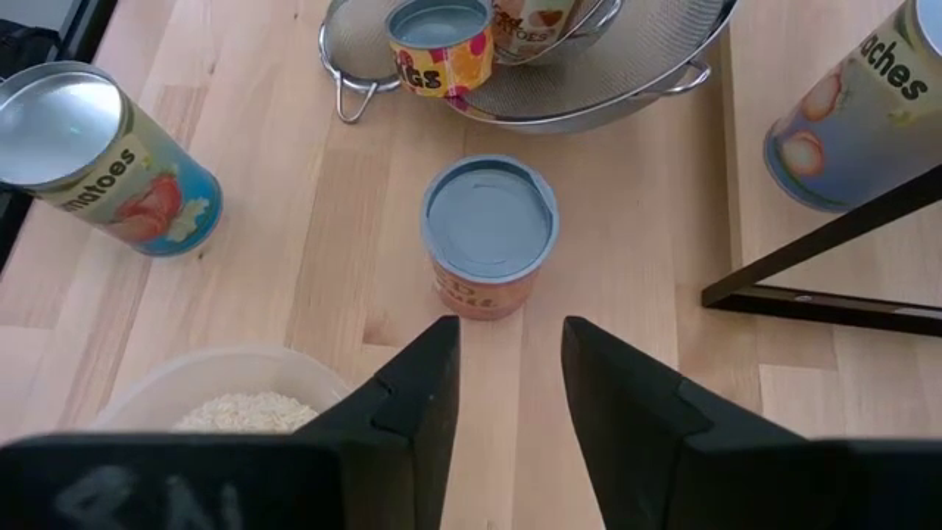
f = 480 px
Operator check: the tomato-labelled can at (100, 159) left or right of TCP? Answer in JSON.
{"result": "left"}

How far forward of the tool tip is the tomato-labelled can at (100, 159), along the tool axis, in cm? Answer in JSON.
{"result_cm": 12.4}

Where does the short blue-topped can at (487, 236) sit laterally compared with the fingertips, in cm? Answer in JSON. Count left as positive.
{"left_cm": 0.4}

For alignment with the tomato-labelled can at (100, 159), how much vertical motion in the tool frame does the gripper need, in cm? Answer in JSON. Count up as positive.
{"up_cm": 2.6}

